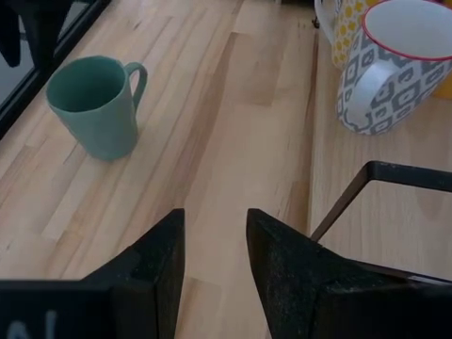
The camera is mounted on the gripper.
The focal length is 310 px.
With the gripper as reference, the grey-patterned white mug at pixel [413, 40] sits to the right.
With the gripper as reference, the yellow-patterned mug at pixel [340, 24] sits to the right.
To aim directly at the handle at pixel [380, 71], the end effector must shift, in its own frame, up.
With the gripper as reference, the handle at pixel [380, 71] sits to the right.
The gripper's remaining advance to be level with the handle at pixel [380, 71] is 16 centimeters.
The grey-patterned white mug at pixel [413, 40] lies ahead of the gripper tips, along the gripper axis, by 18 centimeters.
